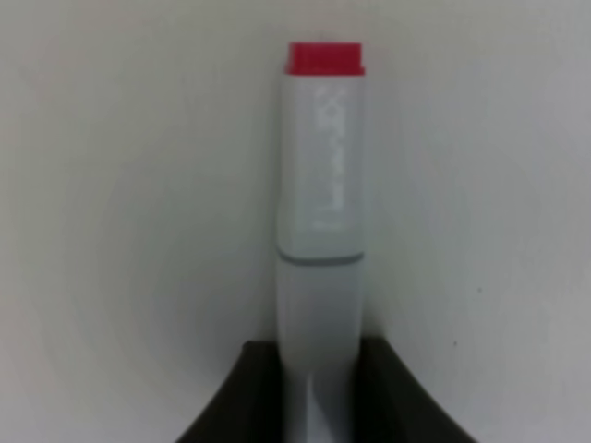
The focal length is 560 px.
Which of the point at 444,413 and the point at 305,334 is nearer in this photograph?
the point at 444,413

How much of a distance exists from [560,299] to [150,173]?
8.6cm

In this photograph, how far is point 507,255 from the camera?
0.371 feet

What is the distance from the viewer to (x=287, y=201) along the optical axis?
0.354 feet

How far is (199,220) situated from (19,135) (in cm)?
3.7

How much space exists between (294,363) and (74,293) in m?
0.05

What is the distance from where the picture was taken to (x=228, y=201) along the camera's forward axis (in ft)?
0.36

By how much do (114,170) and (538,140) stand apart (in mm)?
80

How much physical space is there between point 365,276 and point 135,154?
51 millimetres

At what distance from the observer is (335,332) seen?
0.11 m

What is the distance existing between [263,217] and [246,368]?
29mm

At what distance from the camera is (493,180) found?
10.7cm

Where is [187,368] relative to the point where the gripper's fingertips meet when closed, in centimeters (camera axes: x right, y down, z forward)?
(-2.8, 0.2, 0.0)

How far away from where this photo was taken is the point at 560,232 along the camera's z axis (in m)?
0.11

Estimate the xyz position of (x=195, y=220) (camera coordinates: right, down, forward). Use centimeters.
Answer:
(-2.1, -0.1, 11.2)

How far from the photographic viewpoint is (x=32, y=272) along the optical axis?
116 millimetres

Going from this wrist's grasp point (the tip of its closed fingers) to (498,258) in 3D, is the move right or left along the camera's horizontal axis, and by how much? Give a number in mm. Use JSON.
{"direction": "right", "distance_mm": 36}

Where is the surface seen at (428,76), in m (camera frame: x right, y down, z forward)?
(0.023, -0.027, 0.101)

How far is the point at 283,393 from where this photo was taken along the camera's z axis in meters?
0.12

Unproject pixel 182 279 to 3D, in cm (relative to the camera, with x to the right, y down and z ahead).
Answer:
(-2.4, 1.1, 11.6)

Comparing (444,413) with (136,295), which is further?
(136,295)

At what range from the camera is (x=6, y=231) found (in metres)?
0.11

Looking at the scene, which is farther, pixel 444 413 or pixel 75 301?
pixel 75 301

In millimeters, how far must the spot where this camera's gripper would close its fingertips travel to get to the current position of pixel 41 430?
65
